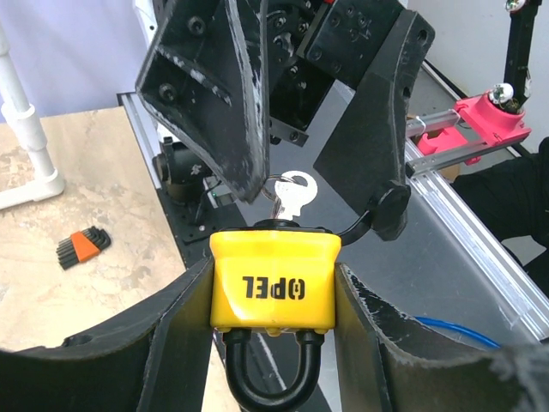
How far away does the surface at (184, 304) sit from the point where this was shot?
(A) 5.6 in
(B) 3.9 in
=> (B)
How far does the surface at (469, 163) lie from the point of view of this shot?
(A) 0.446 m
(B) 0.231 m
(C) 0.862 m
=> (C)
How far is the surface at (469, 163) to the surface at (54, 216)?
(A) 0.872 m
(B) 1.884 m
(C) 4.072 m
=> (A)
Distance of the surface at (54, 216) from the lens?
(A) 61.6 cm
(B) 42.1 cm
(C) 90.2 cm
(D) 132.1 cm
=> (A)
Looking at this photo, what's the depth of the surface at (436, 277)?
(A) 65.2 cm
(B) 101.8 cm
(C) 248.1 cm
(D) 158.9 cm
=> (A)
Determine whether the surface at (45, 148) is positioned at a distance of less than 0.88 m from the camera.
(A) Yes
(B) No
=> (A)
